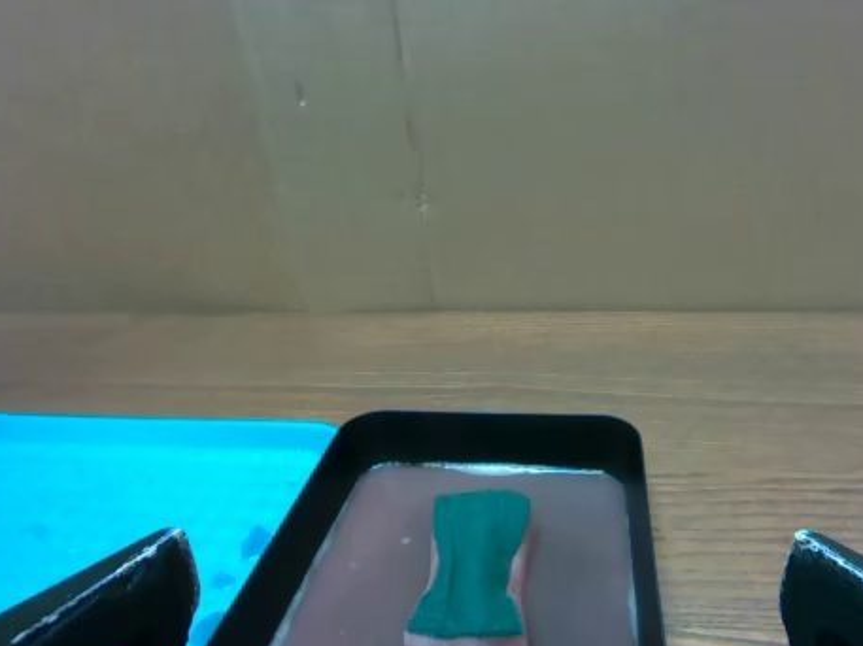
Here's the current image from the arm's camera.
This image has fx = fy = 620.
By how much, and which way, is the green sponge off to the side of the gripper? left by 7 millimetres
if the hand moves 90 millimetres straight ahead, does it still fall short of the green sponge yes
